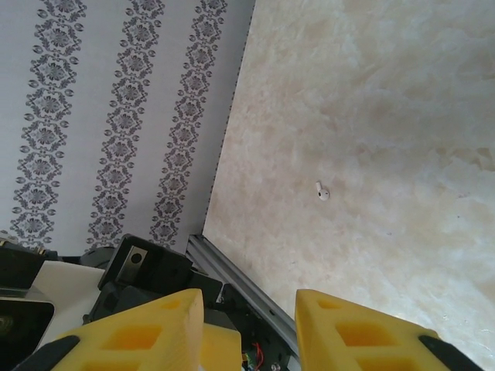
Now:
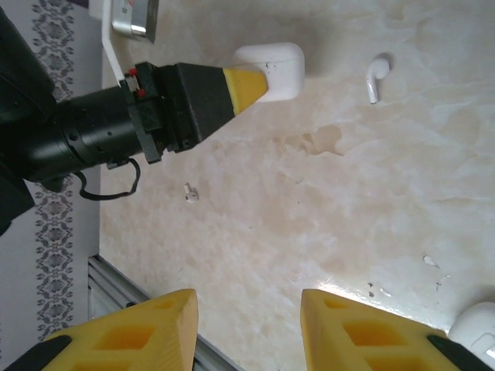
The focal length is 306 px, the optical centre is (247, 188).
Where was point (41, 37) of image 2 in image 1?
[196, 34]
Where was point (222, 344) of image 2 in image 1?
hidden
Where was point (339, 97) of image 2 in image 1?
out of view
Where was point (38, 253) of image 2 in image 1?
[153, 221]
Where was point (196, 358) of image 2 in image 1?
[293, 351]
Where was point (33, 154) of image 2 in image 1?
moved
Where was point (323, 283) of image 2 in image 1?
[476, 306]
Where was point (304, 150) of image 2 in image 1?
[476, 164]
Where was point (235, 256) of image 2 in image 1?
[364, 259]
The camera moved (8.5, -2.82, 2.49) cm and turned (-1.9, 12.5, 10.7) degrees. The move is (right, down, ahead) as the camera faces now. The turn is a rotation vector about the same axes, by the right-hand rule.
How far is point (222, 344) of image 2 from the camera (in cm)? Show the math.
In image 1: hidden, so can't triangulate
Estimated depth ~ 39.0 cm
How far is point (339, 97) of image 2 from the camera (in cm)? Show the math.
In image 1: out of view, so can't triangulate
Estimated depth ~ 26.3 cm
